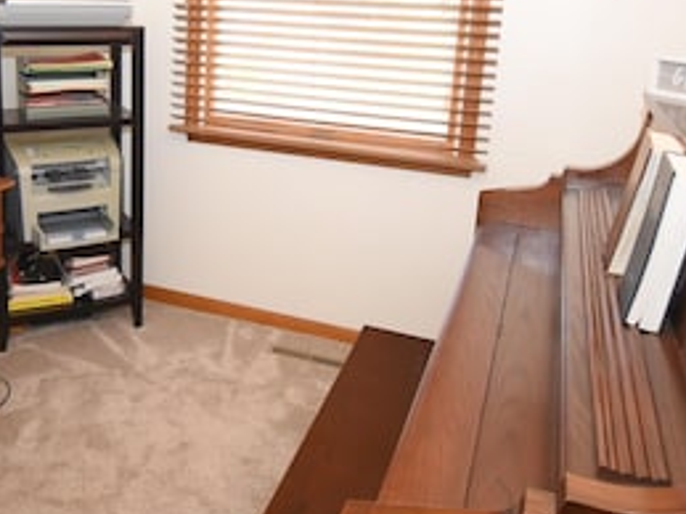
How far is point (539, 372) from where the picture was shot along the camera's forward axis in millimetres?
1426

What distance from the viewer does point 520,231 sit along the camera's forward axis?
2.11 meters

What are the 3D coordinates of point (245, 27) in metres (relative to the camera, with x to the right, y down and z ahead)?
(-0.39, -0.91, 2.76)

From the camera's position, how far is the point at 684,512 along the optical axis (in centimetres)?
83

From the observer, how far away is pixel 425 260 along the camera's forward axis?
2.85m

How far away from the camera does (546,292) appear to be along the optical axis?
176cm

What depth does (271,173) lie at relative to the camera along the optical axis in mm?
2891

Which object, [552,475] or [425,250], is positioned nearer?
[552,475]

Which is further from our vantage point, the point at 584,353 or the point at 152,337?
the point at 152,337

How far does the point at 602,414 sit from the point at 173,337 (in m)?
2.08

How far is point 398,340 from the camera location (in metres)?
1.97

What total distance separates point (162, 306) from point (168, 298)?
4 cm

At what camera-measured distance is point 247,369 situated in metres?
2.74

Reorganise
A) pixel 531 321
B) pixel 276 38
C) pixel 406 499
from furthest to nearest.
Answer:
pixel 276 38 → pixel 531 321 → pixel 406 499

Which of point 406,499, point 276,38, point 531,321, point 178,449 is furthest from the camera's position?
point 276,38

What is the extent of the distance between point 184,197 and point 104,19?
0.82m

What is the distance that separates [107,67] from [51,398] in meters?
1.21

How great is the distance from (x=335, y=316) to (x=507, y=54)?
47.2 inches

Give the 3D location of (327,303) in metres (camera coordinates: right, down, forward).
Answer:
(-0.08, 0.17, 3.00)

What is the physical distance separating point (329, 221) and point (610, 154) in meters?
1.01

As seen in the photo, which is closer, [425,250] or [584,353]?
[584,353]

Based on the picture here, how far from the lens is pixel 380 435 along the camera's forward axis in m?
1.59

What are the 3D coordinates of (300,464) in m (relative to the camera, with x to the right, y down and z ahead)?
(-0.09, 0.39, 1.47)
